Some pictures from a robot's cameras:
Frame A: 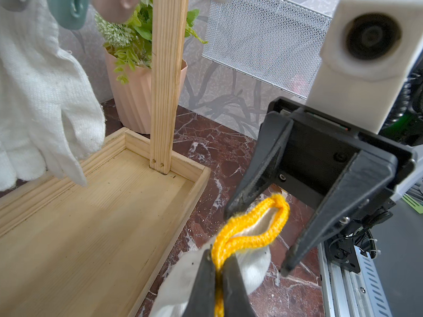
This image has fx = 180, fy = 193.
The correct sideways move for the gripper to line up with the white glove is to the left.
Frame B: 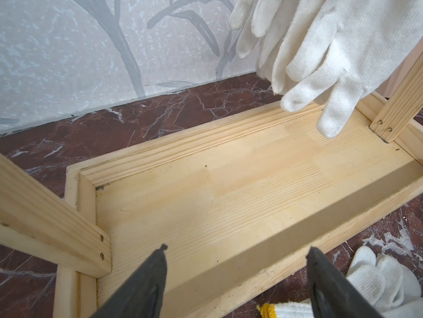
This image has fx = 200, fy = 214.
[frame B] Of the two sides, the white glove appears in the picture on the right.
